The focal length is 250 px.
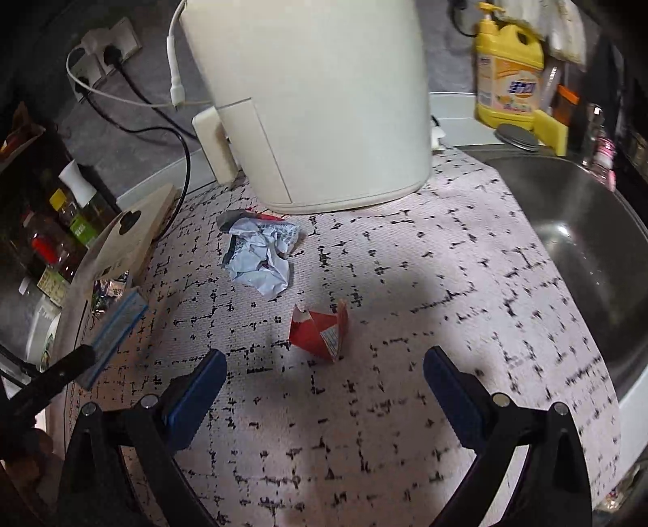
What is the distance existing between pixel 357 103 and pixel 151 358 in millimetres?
294

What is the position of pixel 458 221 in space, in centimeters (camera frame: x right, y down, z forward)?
(12.3, -5.2, 20.2)

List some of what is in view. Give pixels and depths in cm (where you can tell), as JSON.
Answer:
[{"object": "red wrapper", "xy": [319, 330], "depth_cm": 17.7}, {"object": "cream air fryer", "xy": [316, 101], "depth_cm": 14.8}, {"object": "steel sink", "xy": [574, 243]}, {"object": "yellow detergent bottle", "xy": [506, 68]}, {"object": "paper ball", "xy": [259, 255], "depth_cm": 18.9}]

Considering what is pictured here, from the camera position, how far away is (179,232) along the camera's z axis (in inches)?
12.32

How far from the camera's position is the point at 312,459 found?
0.419 ft

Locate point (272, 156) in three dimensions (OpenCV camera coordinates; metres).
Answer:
(-0.044, -0.104, 0.192)

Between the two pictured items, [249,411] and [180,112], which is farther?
[180,112]

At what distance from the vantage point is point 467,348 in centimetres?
14.5

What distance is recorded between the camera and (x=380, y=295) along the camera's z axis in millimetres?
186

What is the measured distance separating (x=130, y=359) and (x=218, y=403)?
0.459 feet

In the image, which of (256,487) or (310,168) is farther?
(310,168)

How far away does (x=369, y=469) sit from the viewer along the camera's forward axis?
0.384 feet

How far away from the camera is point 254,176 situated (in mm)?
227

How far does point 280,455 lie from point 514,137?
0.507 m

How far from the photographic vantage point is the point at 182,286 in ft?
0.802

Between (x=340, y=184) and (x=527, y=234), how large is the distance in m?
0.186

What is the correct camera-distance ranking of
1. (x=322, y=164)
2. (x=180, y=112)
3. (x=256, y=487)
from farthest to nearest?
(x=180, y=112), (x=322, y=164), (x=256, y=487)

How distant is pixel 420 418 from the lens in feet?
0.422
